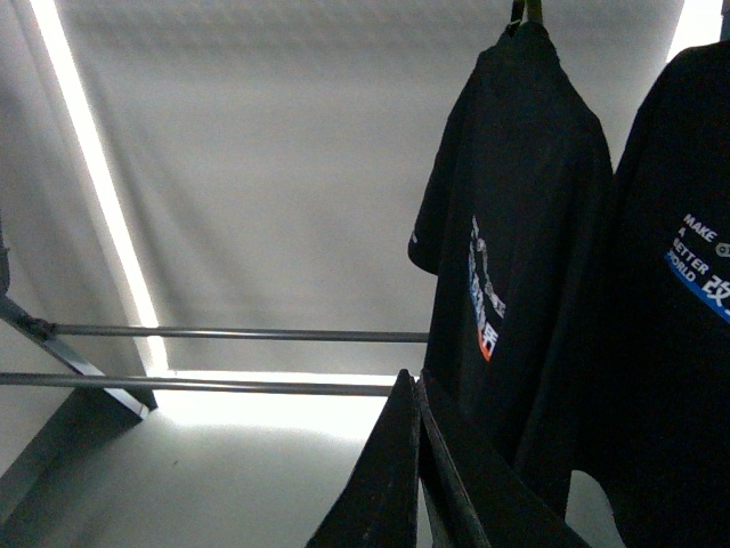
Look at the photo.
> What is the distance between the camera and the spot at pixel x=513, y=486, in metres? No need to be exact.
0.07 metres, roughly.
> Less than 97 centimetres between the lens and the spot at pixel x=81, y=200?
no
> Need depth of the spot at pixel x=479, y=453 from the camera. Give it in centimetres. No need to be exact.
7 centimetres.
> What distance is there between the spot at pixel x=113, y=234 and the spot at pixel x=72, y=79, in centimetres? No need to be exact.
They're about 42 centimetres apart.
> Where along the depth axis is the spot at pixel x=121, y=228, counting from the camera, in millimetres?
1352 millimetres.
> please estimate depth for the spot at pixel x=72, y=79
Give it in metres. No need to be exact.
The camera is 1.13 metres from the spot at pixel x=72, y=79.
